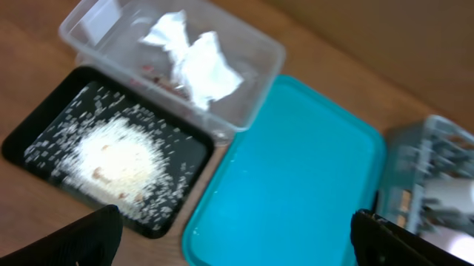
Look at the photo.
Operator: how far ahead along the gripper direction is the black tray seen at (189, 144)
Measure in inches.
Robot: 12.5 inches ahead.
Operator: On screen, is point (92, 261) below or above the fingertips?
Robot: Point (92, 261) appears below the fingertips in the picture.
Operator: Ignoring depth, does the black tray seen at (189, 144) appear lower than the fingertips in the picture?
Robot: No.
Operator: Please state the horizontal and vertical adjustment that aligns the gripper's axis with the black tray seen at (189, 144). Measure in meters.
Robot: Go 0.088 meters left and 0.140 meters down.
